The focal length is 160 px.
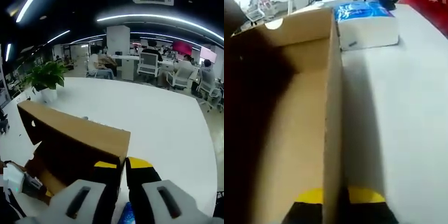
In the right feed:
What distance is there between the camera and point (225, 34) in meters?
0.159

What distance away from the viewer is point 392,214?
0.230ft

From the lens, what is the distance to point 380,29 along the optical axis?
0.228 metres

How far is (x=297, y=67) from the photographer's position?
0.720 feet

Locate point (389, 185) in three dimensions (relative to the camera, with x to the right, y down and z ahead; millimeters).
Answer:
(46, 62, 119)

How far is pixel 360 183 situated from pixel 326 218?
0.068m

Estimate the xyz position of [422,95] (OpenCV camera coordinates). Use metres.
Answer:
(0.106, -0.021, 0.173)

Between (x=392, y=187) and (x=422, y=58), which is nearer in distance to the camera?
(x=392, y=187)

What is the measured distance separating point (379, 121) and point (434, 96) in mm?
81

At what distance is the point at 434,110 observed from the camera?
0.156 meters

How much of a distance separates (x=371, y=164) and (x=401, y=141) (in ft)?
0.122

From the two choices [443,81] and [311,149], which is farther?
[443,81]

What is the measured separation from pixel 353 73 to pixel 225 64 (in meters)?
0.176

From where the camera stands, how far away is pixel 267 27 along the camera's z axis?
0.173 meters

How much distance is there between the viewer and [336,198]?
0.275 feet

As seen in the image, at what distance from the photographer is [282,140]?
0.516ft

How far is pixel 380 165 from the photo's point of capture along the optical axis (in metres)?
0.132

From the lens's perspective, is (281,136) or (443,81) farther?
(443,81)

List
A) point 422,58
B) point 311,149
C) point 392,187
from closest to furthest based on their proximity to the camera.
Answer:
1. point 392,187
2. point 311,149
3. point 422,58

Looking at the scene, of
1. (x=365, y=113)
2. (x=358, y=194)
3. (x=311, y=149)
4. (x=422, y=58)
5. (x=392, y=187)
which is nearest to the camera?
(x=358, y=194)

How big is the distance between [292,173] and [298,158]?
16mm

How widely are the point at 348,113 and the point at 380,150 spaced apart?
0.054m

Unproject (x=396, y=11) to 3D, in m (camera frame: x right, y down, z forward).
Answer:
(0.179, -0.302, 0.382)
